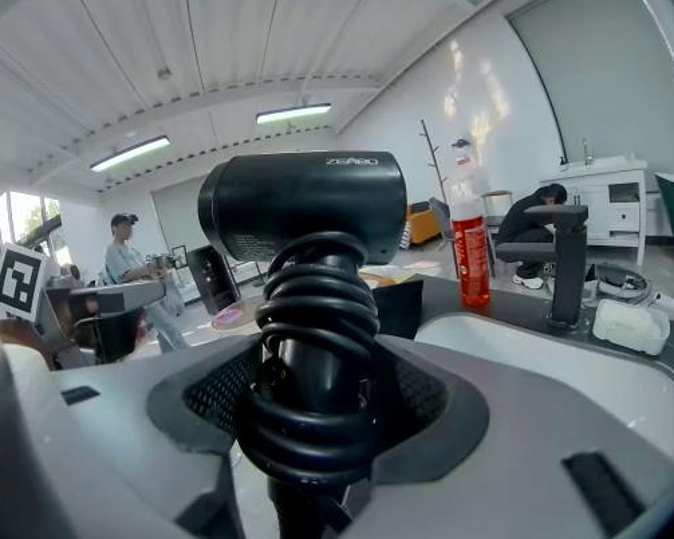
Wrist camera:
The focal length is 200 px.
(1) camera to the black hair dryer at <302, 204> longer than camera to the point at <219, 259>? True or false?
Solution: false
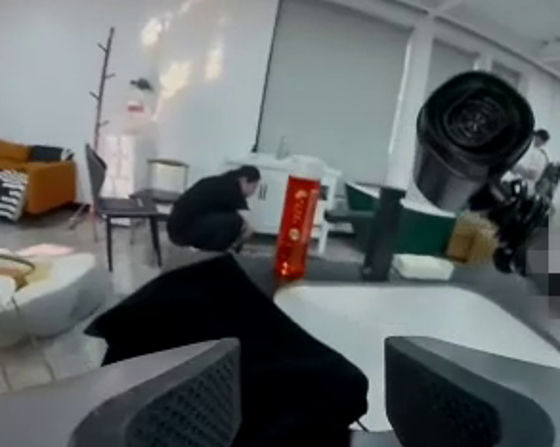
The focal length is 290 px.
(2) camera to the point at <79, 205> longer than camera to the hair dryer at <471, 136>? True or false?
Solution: true
